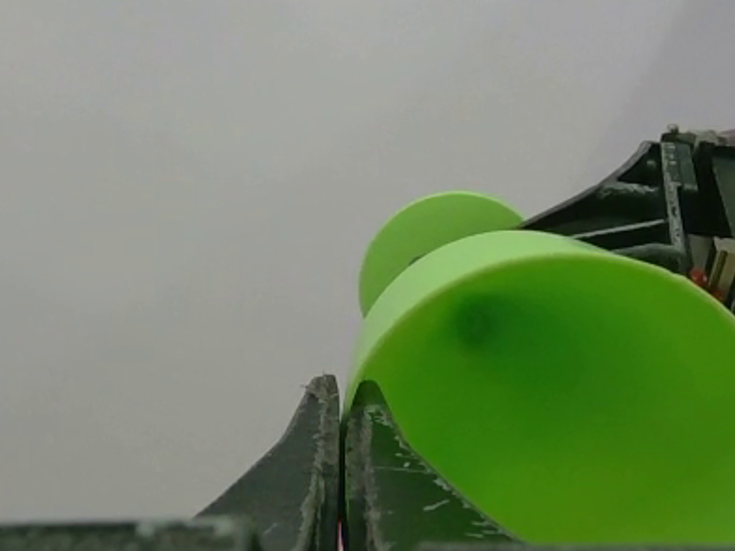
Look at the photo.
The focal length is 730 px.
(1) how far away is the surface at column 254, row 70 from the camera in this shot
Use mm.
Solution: 526
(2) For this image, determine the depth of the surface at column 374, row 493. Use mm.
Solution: 88
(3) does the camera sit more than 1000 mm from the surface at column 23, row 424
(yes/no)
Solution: No.
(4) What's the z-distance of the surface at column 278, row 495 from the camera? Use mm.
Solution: 87
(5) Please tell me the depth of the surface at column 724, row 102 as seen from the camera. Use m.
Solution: 0.659
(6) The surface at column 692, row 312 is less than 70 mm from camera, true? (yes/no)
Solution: No.
